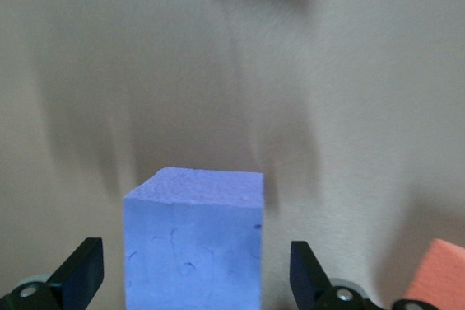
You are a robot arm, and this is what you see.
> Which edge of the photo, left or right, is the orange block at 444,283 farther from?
left
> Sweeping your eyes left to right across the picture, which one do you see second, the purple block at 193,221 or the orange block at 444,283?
the orange block
